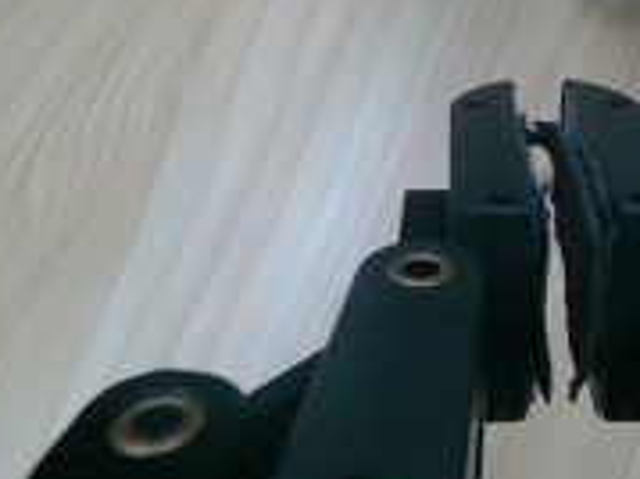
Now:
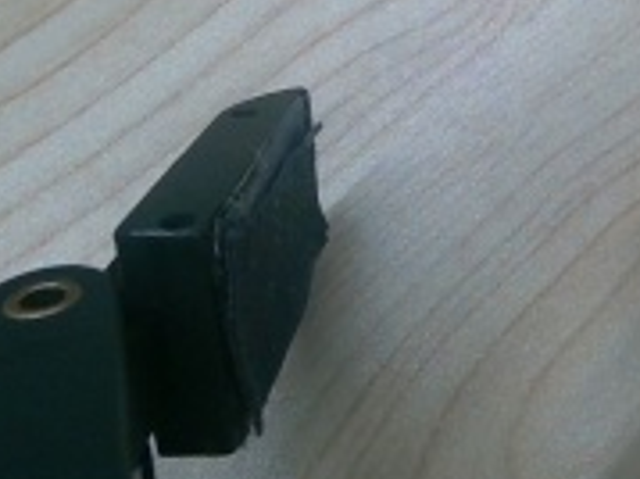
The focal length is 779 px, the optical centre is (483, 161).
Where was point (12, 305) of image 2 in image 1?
on the gripper
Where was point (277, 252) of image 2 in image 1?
on the gripper
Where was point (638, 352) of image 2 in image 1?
out of view
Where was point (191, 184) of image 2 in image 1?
on the gripper
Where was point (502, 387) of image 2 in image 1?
out of view
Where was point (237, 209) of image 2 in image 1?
on the gripper
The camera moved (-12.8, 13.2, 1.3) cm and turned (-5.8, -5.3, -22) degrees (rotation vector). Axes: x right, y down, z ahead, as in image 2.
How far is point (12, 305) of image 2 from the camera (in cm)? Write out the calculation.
Same point in image 1: it moves with the camera, so can't triangulate
Depth by eye: about 6.5 cm
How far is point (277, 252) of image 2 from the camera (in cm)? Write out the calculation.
Same point in image 1: it moves with the camera, so can't triangulate
Depth by eye: about 8.0 cm
